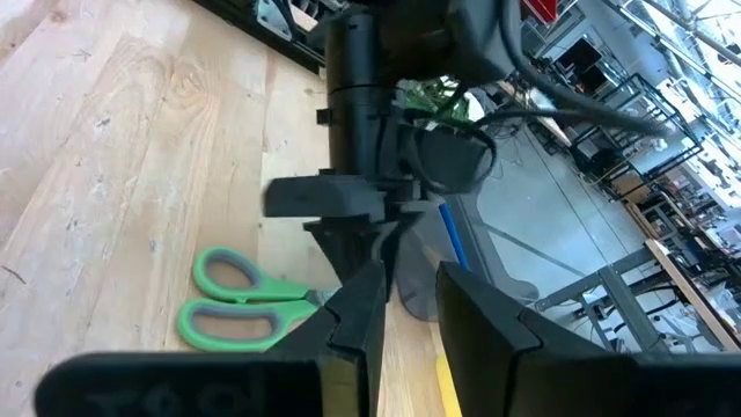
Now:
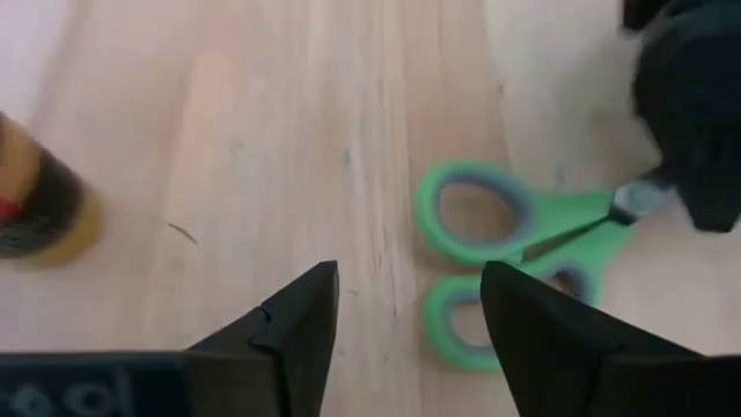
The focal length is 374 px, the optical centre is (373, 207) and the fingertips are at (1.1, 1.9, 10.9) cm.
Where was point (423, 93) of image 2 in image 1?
[213, 215]
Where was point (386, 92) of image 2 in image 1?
[188, 210]
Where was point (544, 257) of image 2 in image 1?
[259, 304]
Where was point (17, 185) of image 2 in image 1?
out of view
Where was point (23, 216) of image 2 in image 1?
out of view
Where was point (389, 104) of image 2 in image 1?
[189, 217]
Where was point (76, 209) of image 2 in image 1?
out of view
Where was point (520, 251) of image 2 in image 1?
[245, 298]
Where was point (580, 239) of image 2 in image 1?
[283, 303]
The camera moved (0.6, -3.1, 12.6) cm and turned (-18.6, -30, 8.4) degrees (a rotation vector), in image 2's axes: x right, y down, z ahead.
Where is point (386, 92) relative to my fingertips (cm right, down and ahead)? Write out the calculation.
Same point in image 1: (188, 210)
Lens distortion: small
With the camera's turn undone = (188, 210) rotated by (18.6, 30, -8.4) degrees = (388, 100)
Parallax in y = 100 - 92 = 8 px, too small to triangulate
Estimated depth ≈ 17.1 cm
Right of the camera = (x - centre x) * depth / focal length = (386 - 373) * 17.1 / 374 = 0.6 cm
Down from the camera = (y - centre y) * depth / focal length = (92 - 207) * 17.1 / 374 = -5.3 cm
Offset = (right, down, depth) - fingertips = (0.6, -5.3, 17.1) - (1.1, 1.9, 10.9) = (-0.5, -7.2, 6.2) cm
Would the fingertips close on that exact spot? no
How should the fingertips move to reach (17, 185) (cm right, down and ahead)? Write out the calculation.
Same point in image 1: out of view, so can't triangulate
Estimated depth ≈ 9.4 cm
Right of the camera = (x - centre x) * depth / focal length = (17 - 373) * 9.4 / 374 = -8.9 cm
Down from the camera = (y - centre y) * depth / focal length = (185 - 207) * 9.4 / 374 = -0.6 cm
Offset = (right, down, depth) - fingertips = (-8.9, -0.6, 9.4) - (1.1, 1.9, 10.9) = (-10.0, -2.5, -1.5) cm
Would the fingertips close on that exact spot? no
